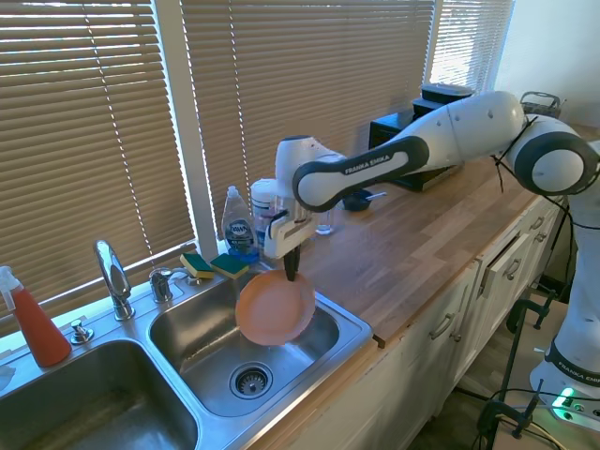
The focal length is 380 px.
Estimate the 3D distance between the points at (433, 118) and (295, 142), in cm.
27.6
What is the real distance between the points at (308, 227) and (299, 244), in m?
0.049
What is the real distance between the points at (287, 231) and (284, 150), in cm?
17.8
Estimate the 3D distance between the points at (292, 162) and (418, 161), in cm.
26.4
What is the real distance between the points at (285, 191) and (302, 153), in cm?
9.4
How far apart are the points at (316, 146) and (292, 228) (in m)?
0.192
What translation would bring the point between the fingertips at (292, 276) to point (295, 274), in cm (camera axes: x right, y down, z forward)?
1.0, -0.6, -0.7
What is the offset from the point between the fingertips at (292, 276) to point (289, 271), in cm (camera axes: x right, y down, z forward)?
-0.7, -1.4, -1.5
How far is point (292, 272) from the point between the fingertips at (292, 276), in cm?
2.2
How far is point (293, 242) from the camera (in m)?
0.881
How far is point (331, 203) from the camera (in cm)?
72.1
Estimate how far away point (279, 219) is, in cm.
83.0
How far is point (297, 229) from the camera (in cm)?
89.0
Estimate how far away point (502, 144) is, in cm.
67.2
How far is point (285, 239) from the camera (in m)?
0.842
